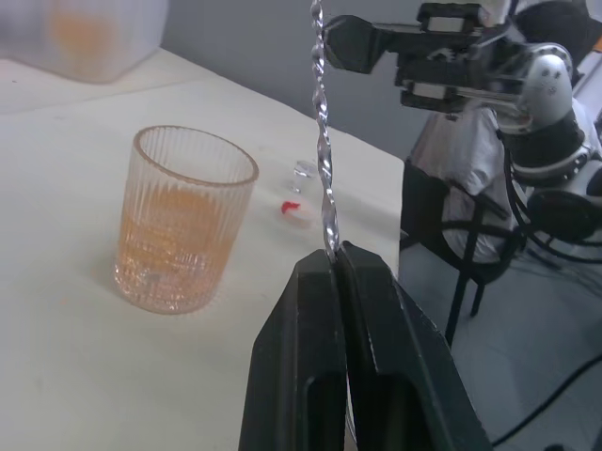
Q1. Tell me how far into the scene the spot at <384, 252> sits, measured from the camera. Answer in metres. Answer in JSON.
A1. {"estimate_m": 0.384}

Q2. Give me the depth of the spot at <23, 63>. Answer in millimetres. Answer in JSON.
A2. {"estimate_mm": 435}

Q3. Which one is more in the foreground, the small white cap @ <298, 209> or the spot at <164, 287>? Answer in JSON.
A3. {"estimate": "spot at <164, 287>"}

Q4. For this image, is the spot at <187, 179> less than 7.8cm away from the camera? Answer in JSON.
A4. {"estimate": false}

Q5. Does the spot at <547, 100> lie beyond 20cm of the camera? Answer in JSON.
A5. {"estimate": true}

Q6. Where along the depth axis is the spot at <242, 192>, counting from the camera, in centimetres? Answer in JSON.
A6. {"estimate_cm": 20.2}

